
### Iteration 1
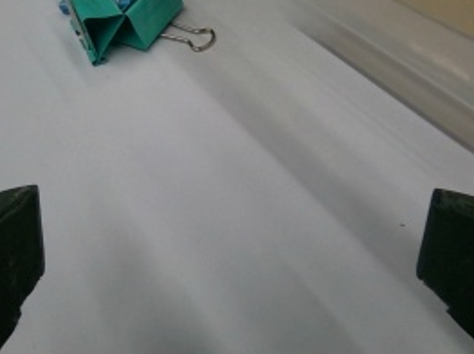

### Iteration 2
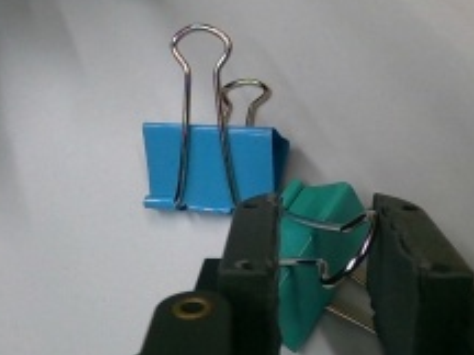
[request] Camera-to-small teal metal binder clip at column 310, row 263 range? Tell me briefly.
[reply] Its depth is about 95 mm.
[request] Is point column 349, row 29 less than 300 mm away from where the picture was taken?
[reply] Yep.
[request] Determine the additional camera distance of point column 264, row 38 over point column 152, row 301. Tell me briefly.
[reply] by 43 mm
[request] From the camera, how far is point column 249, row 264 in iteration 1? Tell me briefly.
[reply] 136 mm from the camera.
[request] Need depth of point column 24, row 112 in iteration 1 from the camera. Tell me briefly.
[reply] Its depth is about 171 mm.
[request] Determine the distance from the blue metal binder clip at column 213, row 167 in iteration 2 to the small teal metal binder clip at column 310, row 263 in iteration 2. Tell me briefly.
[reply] Just about 56 mm.
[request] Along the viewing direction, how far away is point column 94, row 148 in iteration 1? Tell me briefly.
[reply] Looks like 161 mm.
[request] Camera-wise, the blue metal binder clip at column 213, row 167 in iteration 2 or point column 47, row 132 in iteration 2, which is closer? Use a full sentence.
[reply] The blue metal binder clip at column 213, row 167 in iteration 2 is closer to the camera.
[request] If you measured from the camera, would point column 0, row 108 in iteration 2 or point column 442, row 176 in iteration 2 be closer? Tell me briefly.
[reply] Pretty sure it's point column 442, row 176 in iteration 2.
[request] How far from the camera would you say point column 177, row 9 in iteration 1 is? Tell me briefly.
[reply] That's 210 mm.
